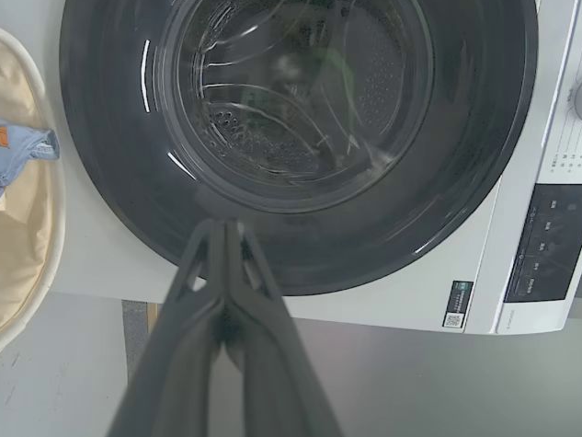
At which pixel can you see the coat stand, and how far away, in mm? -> no coat stand in this image
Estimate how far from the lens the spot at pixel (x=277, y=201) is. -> 534 millimeters
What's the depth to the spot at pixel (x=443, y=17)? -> 455 millimeters
